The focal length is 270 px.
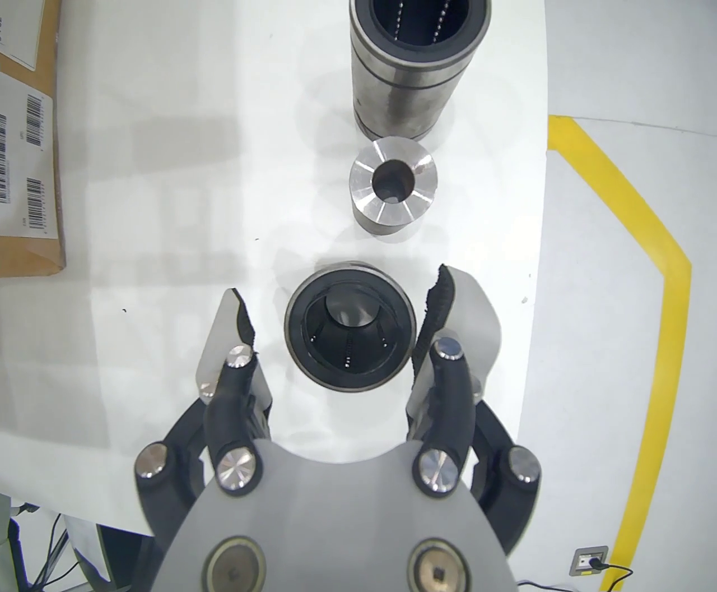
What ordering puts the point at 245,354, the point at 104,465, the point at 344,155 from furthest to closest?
the point at 104,465, the point at 344,155, the point at 245,354

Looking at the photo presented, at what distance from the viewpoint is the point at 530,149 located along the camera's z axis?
151 mm

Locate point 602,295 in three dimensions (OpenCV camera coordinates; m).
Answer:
(0.707, 0.028, 0.692)

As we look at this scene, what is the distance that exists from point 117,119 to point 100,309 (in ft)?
0.430

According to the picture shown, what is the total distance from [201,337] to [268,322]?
47 millimetres

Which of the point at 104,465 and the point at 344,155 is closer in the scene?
the point at 344,155

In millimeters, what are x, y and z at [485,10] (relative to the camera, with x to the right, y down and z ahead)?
(49, -97, 85)

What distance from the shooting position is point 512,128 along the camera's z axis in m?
0.151

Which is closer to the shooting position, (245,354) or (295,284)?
(245,354)

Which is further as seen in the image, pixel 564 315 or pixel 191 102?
pixel 564 315

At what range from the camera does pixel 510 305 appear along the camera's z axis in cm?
16.2

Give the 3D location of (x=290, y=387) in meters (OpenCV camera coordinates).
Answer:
(-0.039, 0.068, 0.177)

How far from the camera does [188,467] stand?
0.072 meters

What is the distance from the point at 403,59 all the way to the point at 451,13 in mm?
41

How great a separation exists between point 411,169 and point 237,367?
0.329 feet

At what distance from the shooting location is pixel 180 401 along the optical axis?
183 mm

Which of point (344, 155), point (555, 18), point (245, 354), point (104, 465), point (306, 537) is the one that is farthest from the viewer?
point (555, 18)

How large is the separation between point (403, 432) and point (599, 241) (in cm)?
85.4

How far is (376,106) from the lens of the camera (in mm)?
121

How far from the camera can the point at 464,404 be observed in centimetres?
6.9

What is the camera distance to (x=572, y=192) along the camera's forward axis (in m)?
0.678

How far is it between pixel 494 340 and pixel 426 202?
0.201 feet

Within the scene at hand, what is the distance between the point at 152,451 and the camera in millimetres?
71
